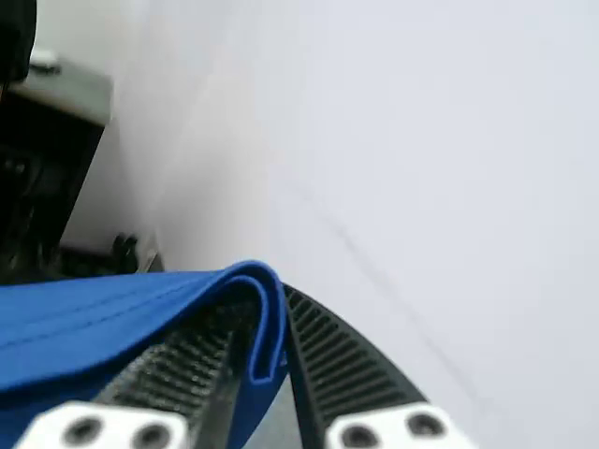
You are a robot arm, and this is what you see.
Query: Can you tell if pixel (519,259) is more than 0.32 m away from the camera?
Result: yes
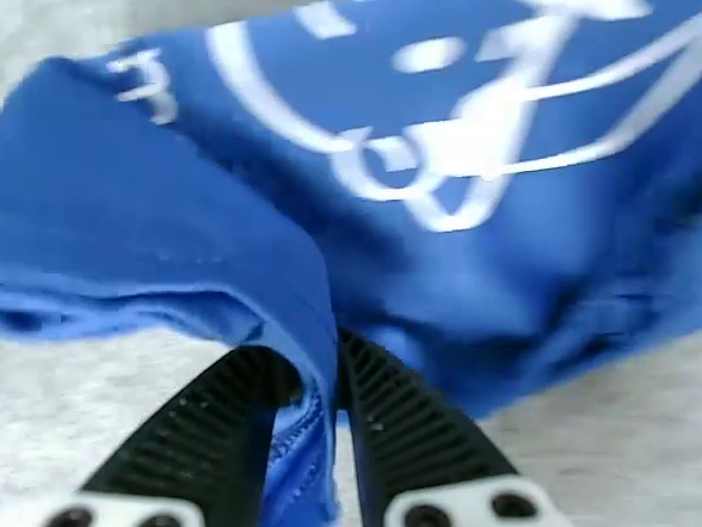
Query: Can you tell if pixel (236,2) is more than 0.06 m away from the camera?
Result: yes
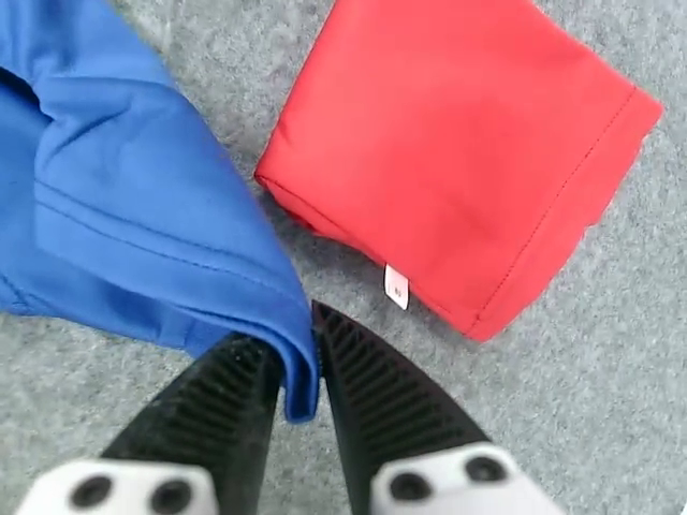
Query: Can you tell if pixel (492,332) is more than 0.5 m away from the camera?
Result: no
